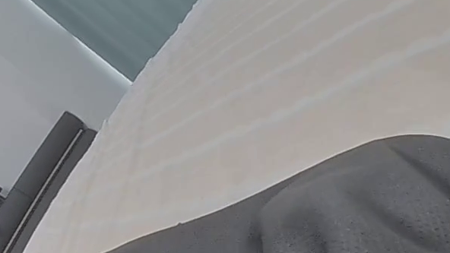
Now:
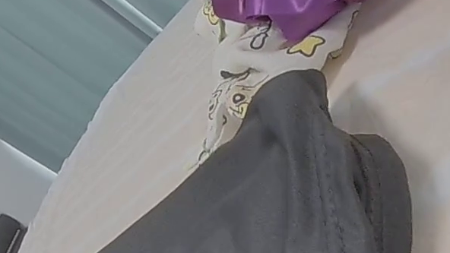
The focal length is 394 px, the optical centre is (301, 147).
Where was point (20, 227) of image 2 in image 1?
[85, 127]
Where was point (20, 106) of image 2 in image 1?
[103, 6]
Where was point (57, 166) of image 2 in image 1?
[132, 72]
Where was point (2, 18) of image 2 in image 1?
out of view
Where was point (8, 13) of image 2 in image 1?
out of view
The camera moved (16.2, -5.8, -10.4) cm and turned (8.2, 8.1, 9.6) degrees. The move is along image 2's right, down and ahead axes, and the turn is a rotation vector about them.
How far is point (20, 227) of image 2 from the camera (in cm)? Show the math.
In image 1: (85, 127)
Lens distortion: too large to triangulate
Depth by eye ≈ 220.8 cm
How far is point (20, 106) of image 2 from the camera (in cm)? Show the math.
In image 1: (103, 6)
Lens distortion: too large to triangulate
Depth by eye ≈ 212.3 cm
